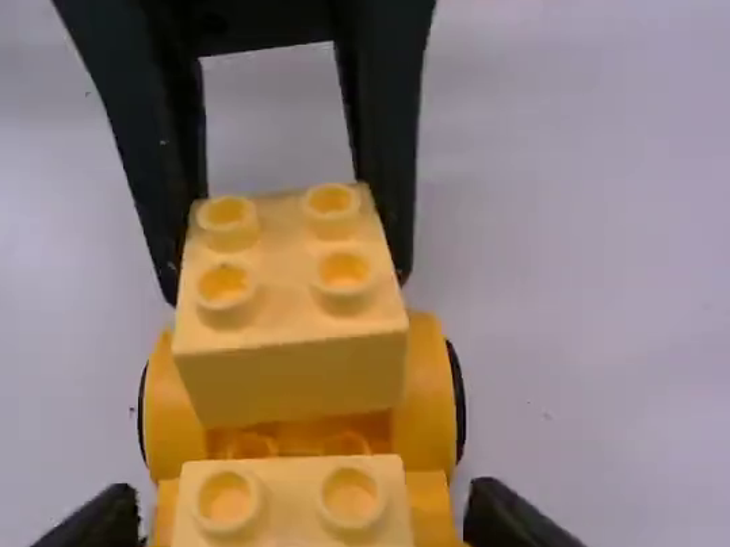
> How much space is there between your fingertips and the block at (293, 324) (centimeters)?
4.0 cm
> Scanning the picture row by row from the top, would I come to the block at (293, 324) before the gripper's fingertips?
yes
